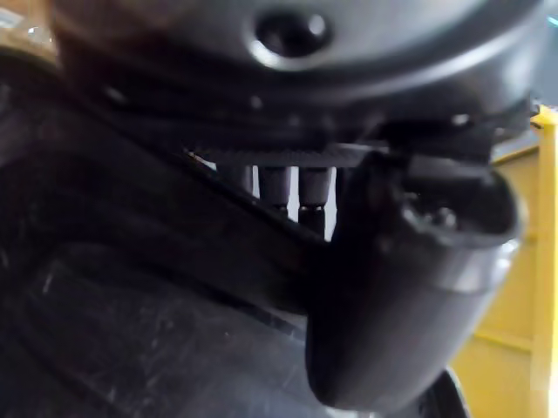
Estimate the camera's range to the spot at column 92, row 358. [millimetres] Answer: 68 millimetres
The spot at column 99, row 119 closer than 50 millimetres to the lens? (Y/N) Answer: N
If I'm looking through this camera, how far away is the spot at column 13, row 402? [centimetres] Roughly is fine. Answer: 6 centimetres
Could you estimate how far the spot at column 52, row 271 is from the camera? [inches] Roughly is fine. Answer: 3 inches
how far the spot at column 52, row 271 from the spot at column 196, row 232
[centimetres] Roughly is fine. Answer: 4 centimetres
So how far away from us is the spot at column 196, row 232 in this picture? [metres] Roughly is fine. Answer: 0.07 metres
